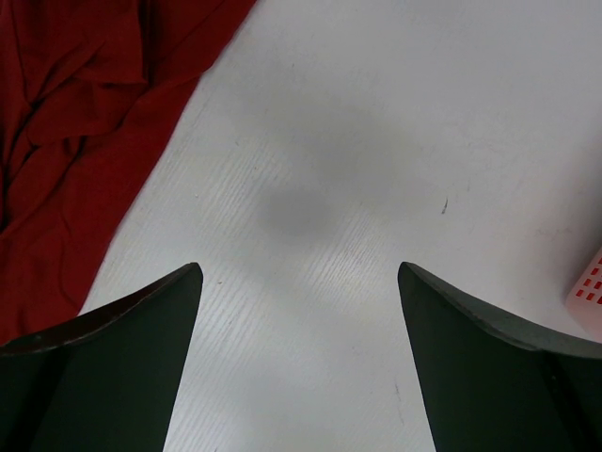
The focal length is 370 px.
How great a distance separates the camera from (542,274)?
316 millimetres

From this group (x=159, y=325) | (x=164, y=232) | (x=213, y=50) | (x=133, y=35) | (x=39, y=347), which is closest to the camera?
(x=39, y=347)

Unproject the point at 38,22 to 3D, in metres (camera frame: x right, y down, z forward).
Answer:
(-0.188, -0.149, 0.260)

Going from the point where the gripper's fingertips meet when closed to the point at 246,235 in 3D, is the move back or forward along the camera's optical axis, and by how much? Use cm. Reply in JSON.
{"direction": "forward", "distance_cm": 15.7}

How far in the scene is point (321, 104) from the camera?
0.969ft

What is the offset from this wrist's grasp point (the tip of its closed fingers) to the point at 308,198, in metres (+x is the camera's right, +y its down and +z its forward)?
(0.007, -0.045, 0.155)

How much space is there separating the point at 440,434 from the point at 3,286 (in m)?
0.34

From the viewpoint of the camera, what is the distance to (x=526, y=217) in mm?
310

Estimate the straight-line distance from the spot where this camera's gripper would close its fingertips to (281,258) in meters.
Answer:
0.16

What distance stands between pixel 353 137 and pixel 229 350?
20.9 cm

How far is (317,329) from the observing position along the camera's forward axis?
1.040 ft

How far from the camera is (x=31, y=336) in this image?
0.08 metres

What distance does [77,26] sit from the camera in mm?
256

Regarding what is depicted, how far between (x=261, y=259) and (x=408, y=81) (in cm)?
18.9

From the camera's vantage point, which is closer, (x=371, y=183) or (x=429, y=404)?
(x=429, y=404)

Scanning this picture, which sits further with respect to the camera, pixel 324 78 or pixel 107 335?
pixel 324 78

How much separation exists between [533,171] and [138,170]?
1.066ft

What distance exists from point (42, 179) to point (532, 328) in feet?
1.07

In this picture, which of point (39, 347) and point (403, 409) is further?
point (403, 409)

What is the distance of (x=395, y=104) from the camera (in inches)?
11.69

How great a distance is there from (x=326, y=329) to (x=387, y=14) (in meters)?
0.26

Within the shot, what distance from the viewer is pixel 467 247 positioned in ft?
1.02

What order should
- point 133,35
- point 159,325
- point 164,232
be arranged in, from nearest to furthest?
1. point 159,325
2. point 133,35
3. point 164,232

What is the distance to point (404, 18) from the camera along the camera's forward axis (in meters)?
0.29

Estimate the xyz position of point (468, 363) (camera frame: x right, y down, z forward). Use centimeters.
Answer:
(4.0, 3.2, 8.8)

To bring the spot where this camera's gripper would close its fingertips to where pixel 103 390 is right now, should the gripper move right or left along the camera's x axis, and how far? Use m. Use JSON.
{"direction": "left", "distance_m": 0.041}

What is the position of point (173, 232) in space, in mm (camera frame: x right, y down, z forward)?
(-107, 1, 305)
